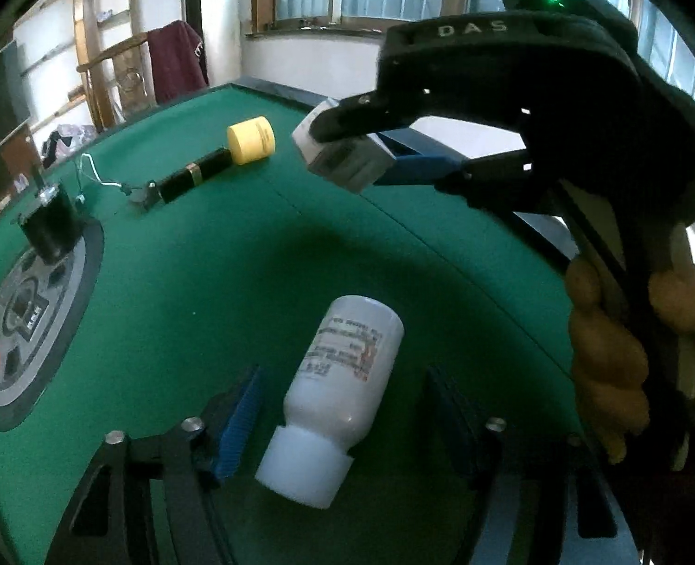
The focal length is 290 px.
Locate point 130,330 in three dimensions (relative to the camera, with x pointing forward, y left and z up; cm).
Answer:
(13.1, 12.8, -2.7)

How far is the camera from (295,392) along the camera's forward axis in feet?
0.320

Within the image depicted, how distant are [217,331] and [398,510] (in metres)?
0.125

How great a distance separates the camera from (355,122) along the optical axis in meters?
0.110

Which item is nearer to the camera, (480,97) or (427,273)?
(480,97)

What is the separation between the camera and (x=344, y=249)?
18.0 cm

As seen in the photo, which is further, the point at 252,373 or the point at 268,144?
the point at 268,144

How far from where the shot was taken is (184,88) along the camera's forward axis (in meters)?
0.748

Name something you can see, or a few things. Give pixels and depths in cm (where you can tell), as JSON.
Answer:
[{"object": "grey round plate", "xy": [30, 316]}, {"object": "box", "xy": [341, 153], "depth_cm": 14.5}, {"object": "green table", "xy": [179, 279], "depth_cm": 15.7}, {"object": "white bottle", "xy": [336, 399], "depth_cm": 9.2}]

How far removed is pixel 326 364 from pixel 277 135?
0.281 metres

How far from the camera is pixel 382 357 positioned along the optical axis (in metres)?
0.107

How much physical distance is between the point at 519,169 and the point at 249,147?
0.212m

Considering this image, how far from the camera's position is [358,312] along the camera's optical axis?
113 millimetres

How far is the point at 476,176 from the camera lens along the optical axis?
138 millimetres

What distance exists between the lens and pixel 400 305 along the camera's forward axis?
0.156m

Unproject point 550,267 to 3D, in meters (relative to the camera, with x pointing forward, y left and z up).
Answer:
(0.189, -0.164, 0.014)

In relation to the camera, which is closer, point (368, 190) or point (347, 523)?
point (347, 523)

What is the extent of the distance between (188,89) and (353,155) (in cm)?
107.9
